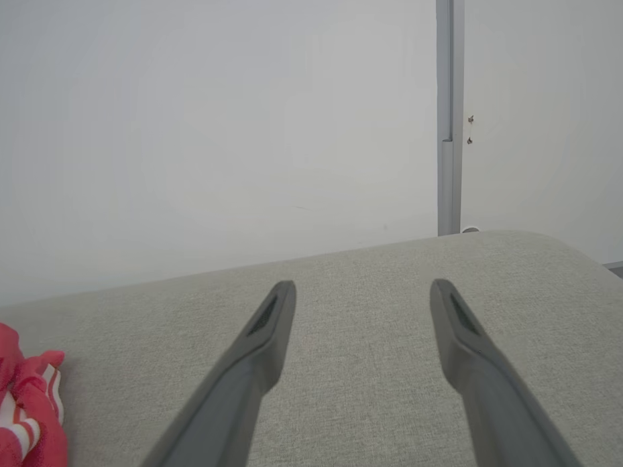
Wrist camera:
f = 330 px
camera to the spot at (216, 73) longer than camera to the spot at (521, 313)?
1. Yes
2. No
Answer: 1. Yes
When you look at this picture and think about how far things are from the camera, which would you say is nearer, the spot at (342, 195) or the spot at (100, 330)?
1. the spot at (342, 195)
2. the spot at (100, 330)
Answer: 2. the spot at (100, 330)
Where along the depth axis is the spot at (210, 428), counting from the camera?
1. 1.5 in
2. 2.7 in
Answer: 2. 2.7 in
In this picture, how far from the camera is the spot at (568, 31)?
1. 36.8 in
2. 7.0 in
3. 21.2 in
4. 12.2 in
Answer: 3. 21.2 in
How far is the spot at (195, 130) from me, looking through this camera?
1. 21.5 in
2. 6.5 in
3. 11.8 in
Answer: 1. 21.5 in
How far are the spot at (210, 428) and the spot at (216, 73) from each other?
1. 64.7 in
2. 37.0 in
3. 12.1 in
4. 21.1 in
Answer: 4. 21.1 in
